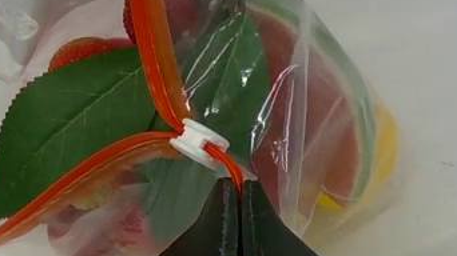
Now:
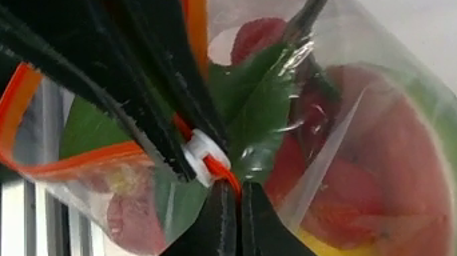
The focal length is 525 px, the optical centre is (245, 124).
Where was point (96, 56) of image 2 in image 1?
moved
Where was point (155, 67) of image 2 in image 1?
moved
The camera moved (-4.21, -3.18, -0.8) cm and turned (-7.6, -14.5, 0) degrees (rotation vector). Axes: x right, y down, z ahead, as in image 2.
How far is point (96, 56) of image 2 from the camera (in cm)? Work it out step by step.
Same point in image 1: it moved, so can't triangulate
Depth by eye ≈ 11.9 cm
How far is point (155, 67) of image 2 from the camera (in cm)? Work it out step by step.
Same point in image 1: it moved, so can't triangulate
Depth by eye ≈ 13.4 cm
